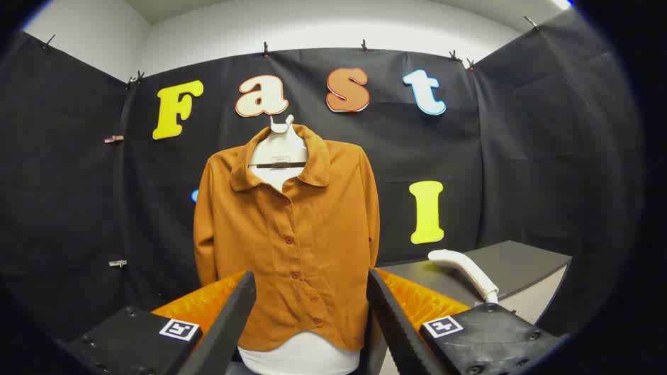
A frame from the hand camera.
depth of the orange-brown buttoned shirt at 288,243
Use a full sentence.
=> The distance from the camera to the orange-brown buttoned shirt at 288,243 is 0.488 meters.
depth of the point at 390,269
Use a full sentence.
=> The distance from the camera to the point at 390,269 is 0.592 meters.
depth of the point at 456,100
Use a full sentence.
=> The distance from the camera to the point at 456,100 is 1.061 meters.
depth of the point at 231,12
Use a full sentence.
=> The distance from the camera to the point at 231,12 is 1.031 meters.
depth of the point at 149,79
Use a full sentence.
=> The distance from the camera to the point at 149,79 is 0.951 meters.
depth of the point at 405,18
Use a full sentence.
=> The distance from the camera to the point at 405,18 is 1.124 meters.
